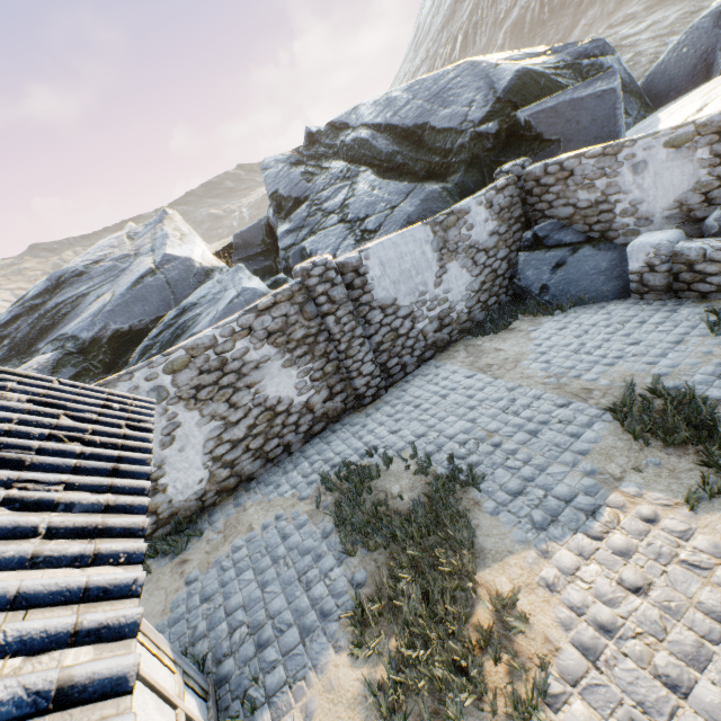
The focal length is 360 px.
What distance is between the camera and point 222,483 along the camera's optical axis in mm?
6832

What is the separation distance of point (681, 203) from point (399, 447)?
23.2ft

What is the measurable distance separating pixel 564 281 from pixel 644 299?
161 centimetres

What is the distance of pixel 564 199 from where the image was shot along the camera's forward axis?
27.5ft

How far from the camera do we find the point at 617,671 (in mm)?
2861

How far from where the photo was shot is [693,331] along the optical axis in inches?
236

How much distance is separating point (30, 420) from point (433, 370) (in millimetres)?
6976

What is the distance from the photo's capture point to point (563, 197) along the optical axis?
330 inches

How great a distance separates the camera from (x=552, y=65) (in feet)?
39.6

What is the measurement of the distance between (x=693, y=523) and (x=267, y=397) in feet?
20.3

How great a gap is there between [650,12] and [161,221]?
52.8 metres

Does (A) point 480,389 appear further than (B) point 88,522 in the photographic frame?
Yes

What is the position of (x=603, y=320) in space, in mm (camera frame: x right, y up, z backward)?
(4925, 811, -7312)

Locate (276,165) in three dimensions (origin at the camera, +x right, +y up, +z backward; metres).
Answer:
(-3.85, 8.95, -16.52)

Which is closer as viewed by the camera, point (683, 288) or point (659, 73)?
point (683, 288)

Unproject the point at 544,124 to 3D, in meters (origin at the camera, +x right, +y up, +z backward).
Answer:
(5.09, 6.52, -9.96)

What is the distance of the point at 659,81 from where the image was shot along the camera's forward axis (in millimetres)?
12953

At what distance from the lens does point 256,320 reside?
6.57 metres

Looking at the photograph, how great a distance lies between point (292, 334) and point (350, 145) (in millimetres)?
10914

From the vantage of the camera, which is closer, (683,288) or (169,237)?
(683,288)

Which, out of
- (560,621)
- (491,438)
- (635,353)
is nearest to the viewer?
(560,621)

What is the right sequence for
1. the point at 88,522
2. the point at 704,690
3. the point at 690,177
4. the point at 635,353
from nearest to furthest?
the point at 88,522 → the point at 704,690 → the point at 635,353 → the point at 690,177

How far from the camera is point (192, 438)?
6.43 metres
